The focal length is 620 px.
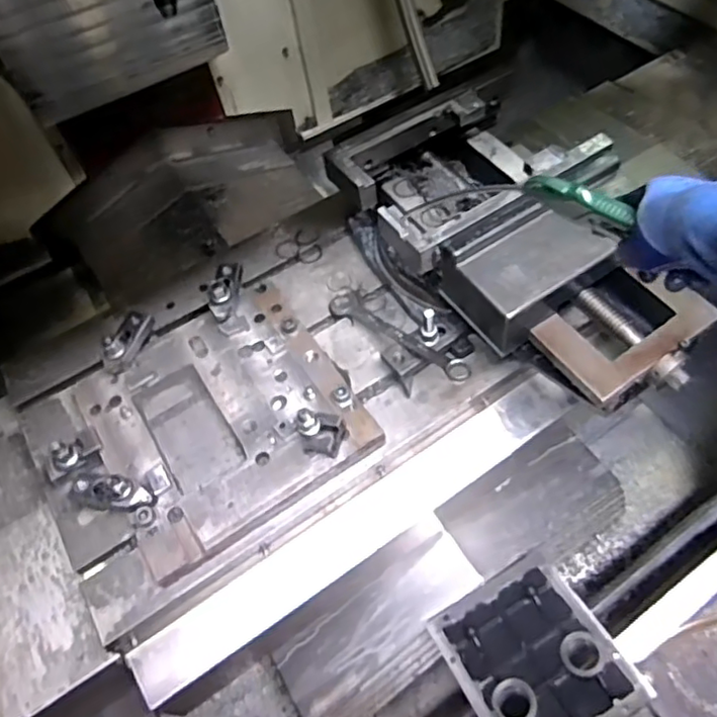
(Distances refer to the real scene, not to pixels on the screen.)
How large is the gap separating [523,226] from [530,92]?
126.4 centimetres

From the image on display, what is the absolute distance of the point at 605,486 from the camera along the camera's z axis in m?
1.071

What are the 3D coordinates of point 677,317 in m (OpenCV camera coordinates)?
(0.410, -0.054, 0.771)

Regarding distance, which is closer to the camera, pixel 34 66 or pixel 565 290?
pixel 565 290

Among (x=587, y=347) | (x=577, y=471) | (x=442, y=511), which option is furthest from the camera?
(x=577, y=471)

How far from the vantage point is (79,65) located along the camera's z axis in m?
1.244

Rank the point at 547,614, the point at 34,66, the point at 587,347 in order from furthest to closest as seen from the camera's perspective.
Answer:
1. the point at 34,66
2. the point at 547,614
3. the point at 587,347

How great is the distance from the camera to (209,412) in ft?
3.010

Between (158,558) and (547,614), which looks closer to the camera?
(158,558)

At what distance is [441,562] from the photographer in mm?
993

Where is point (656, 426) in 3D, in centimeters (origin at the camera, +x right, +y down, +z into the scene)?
(60.4, 13.4, 122.3)

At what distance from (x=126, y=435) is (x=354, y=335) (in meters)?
0.351

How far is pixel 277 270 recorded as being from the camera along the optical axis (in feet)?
3.413

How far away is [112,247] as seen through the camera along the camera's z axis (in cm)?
144.1

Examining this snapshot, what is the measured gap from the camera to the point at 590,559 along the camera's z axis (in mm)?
1105

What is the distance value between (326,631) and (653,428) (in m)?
0.739

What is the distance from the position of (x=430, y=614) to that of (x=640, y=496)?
1.536 feet

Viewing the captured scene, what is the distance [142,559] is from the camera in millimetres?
811

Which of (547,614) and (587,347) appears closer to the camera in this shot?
(587,347)

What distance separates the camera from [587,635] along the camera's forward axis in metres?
0.832

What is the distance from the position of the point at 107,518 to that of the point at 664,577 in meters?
0.840

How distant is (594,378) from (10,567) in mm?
800

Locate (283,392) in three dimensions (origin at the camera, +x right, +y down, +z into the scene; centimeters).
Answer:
(-10.1, 4.6, 88.7)
